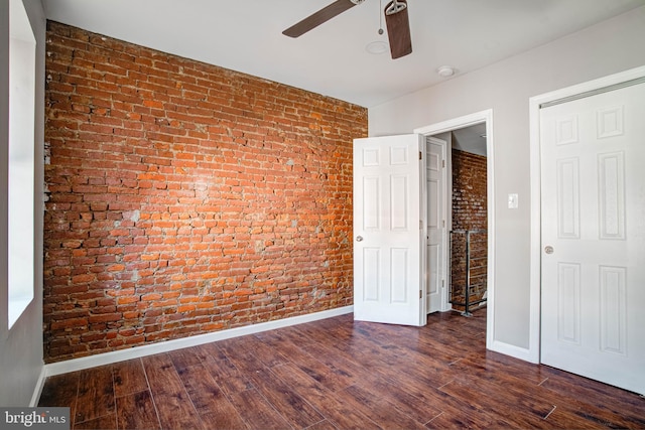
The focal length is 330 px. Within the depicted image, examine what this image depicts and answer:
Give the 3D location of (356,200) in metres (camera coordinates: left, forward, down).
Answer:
(-0.40, 3.89, -0.17)

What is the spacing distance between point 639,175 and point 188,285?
11.6 feet

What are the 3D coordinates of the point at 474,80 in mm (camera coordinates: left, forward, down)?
(-1445, 3121, -1287)

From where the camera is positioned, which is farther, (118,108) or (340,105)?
(340,105)

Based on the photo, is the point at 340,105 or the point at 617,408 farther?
the point at 340,105

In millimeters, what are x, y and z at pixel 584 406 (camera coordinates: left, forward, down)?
(-1628, 2039, 1192)

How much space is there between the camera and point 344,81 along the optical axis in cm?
348

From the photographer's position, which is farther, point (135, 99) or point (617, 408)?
point (135, 99)

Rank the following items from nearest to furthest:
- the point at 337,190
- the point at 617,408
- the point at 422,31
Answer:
the point at 617,408, the point at 422,31, the point at 337,190

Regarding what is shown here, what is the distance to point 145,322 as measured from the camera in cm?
276

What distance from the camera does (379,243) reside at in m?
3.79

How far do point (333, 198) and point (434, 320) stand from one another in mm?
1856

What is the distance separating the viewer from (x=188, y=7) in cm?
227

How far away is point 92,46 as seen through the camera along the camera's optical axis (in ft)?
8.44

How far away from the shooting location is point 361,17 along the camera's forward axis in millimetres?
2363

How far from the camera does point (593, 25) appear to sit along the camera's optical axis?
2.38m

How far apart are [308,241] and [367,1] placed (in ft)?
7.80

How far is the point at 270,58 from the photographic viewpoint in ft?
9.80

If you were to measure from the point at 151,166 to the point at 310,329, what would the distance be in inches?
86.7

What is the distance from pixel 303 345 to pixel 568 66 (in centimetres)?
316

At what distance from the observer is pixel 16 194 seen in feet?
6.48

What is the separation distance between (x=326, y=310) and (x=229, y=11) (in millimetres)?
3101

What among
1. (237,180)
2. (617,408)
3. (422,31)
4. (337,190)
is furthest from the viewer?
(337,190)
